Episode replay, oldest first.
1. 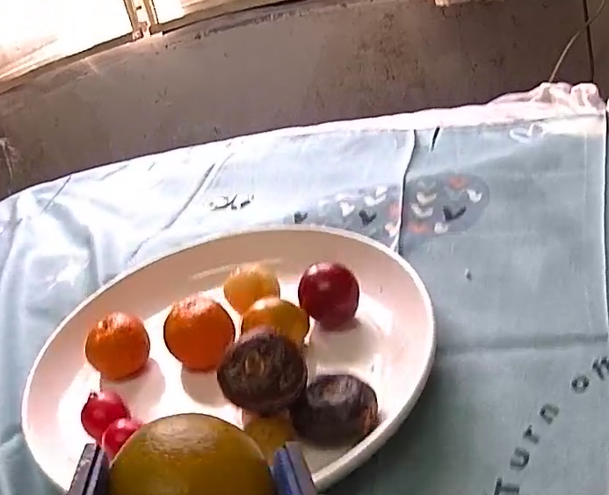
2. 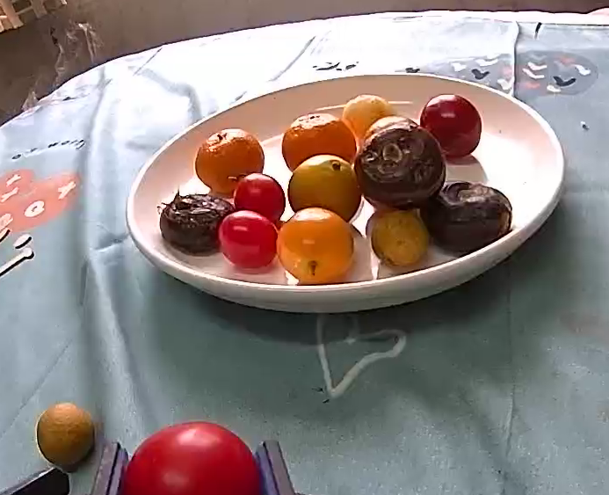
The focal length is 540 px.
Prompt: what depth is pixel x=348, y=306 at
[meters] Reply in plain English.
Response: 0.222 meters or so.

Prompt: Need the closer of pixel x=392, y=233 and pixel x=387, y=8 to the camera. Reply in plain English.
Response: Pixel x=392, y=233, by the look of it.

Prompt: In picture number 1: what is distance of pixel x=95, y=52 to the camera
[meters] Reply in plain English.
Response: That's 1.073 meters.

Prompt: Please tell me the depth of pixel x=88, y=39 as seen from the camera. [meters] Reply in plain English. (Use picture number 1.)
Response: It's roughly 1.064 meters from the lens.

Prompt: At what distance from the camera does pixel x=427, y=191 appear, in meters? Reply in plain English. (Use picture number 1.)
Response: Somewhere near 0.435 meters.

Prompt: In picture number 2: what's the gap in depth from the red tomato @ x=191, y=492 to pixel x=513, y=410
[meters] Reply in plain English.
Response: 0.087 meters more distance.

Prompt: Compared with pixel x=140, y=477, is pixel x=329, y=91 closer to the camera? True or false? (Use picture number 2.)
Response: false

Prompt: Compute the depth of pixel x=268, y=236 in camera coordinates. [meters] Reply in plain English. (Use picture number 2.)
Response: The camera is 0.268 meters from pixel x=268, y=236.

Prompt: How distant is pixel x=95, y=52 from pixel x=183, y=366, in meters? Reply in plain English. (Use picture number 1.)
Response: Straight line: 0.966 meters.

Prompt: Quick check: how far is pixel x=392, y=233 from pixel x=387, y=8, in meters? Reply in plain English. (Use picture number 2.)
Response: About 0.970 meters apart.

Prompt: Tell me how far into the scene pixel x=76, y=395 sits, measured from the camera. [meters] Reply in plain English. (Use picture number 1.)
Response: Looks like 0.322 meters.

